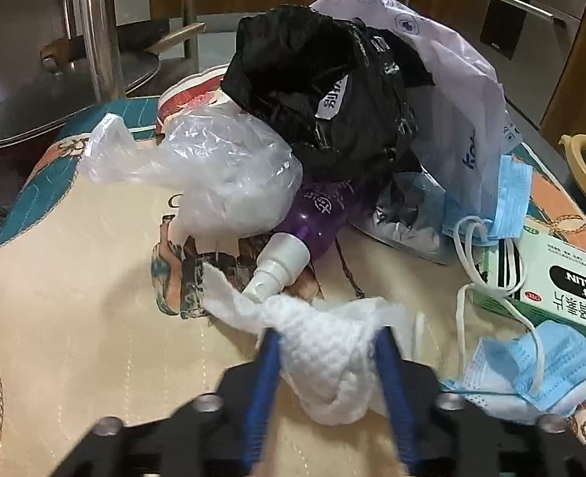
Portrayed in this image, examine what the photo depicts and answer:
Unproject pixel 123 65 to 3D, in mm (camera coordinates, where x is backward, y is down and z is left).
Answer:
(-446, -275, 274)

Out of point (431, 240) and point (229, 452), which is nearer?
point (229, 452)

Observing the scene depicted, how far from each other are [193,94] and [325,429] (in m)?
0.26

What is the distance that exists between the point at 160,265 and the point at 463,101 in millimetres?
179

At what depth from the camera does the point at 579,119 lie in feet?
1.70

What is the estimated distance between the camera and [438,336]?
0.514ft

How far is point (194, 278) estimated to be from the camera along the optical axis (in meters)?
0.18

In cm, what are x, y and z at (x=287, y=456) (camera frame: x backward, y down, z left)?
(-11.5, 8.5, 0.4)

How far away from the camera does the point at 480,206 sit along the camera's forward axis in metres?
0.18

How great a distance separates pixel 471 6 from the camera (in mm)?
841

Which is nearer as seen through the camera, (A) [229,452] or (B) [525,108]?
(A) [229,452]

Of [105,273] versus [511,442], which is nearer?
[511,442]

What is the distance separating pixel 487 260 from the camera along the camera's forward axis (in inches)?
6.69

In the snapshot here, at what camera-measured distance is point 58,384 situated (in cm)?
12.6

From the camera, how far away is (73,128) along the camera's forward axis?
11.01 inches

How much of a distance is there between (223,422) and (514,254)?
0.596 feet

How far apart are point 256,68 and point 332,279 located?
129 millimetres
